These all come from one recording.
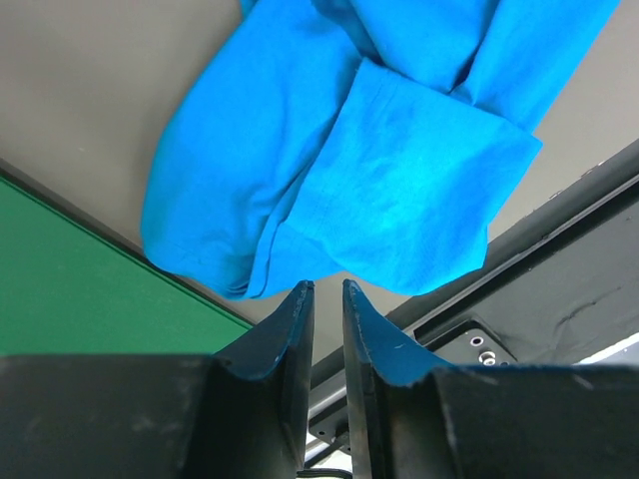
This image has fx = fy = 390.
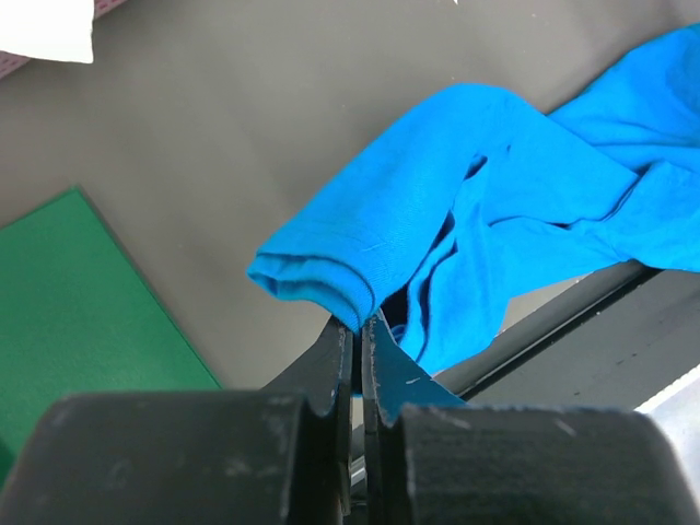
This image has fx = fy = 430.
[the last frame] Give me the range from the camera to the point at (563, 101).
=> 42cm
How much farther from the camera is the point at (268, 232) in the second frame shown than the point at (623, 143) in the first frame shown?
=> 16cm
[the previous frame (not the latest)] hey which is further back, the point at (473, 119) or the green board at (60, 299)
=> the green board at (60, 299)
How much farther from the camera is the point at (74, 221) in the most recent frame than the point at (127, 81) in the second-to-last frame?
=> 14cm
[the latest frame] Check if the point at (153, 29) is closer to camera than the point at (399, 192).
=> nope
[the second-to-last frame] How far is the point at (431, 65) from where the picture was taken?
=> 19cm
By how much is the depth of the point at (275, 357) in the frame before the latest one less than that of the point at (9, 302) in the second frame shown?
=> 26cm
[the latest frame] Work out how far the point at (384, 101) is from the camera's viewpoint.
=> 40cm
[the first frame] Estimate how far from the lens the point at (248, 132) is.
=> 22cm
